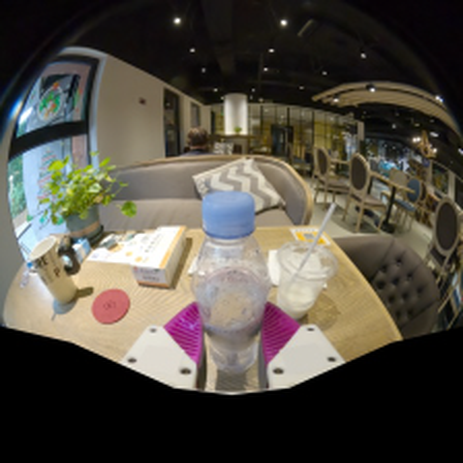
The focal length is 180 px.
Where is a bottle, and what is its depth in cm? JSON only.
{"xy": [230, 286], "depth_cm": 8.7}
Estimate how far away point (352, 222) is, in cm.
230.0
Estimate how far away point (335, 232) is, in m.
2.05
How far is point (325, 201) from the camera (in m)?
2.69
